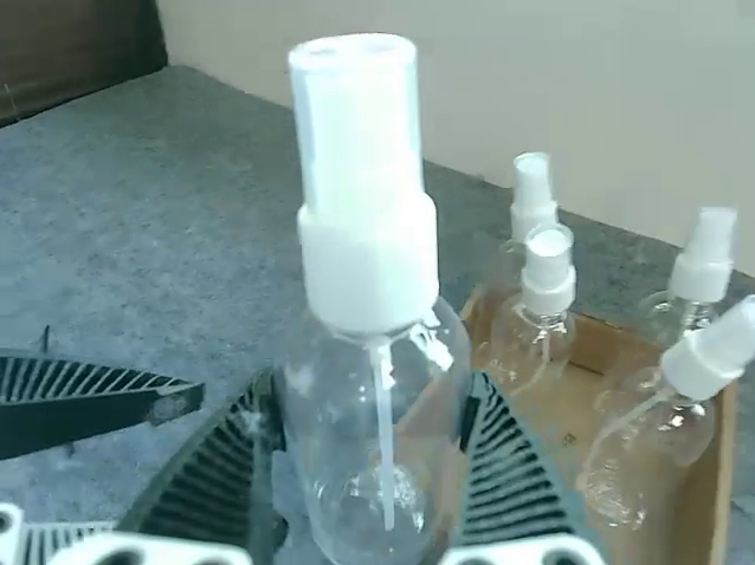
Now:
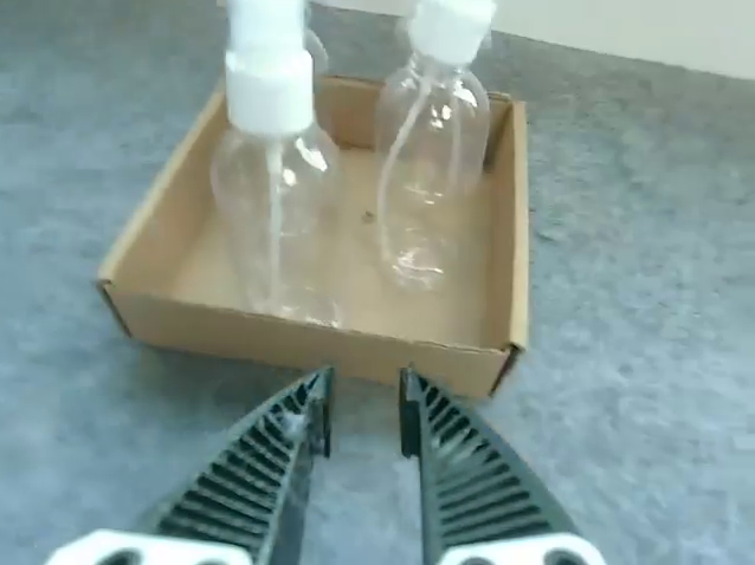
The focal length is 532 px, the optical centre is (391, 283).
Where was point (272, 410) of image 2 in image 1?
on the gripper
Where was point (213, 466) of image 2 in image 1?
on the gripper
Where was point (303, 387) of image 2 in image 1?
on the gripper
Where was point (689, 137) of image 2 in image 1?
out of view
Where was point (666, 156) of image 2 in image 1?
out of view
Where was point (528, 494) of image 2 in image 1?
on the gripper
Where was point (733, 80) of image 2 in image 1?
out of view
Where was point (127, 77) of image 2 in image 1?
hidden
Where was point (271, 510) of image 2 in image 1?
on the gripper
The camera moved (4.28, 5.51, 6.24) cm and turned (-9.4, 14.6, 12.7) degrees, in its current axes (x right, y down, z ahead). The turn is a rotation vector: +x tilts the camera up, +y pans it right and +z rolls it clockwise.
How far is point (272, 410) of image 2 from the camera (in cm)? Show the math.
Match in image 1: it moves with the camera, so can't triangulate
Depth ≈ 10.0 cm
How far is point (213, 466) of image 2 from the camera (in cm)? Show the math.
Match in image 1: it moves with the camera, so can't triangulate
Depth ≈ 8.4 cm
